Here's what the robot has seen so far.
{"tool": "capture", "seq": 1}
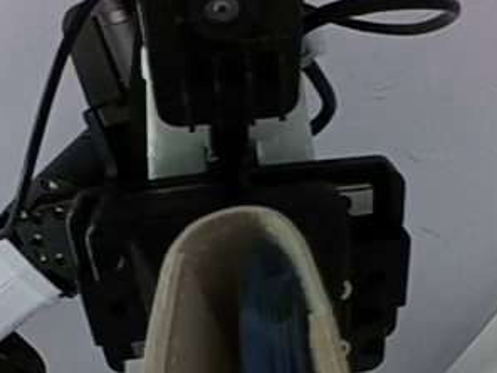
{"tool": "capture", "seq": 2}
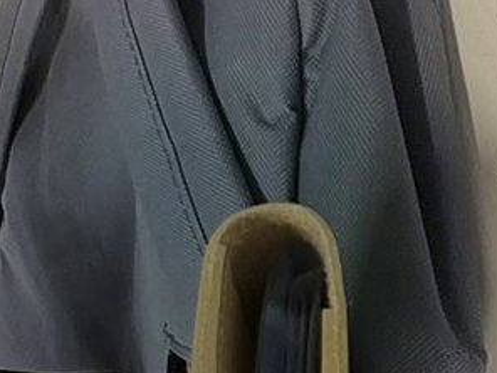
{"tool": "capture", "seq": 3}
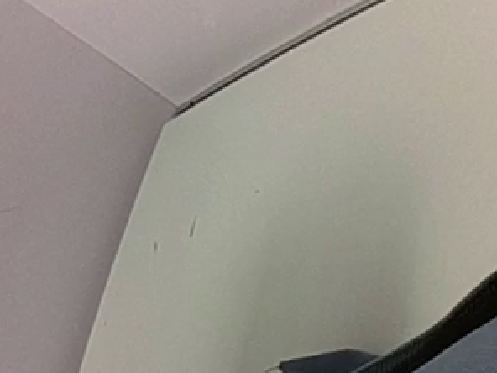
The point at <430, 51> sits 40.7 centimetres from the camera.
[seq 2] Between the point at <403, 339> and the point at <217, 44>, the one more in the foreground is the point at <403, 339>.
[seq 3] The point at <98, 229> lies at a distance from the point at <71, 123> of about 13.2 centimetres.
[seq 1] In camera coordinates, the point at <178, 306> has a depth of 8.2 centimetres.
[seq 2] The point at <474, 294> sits 13.3 centimetres from the camera.
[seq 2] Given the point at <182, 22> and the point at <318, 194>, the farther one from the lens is the point at <182, 22>.
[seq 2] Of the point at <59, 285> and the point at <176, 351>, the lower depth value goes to the point at <176, 351>.
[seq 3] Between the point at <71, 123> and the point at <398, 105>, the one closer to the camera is the point at <398, 105>.
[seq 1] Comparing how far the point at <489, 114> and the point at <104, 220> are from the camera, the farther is the point at <489, 114>.
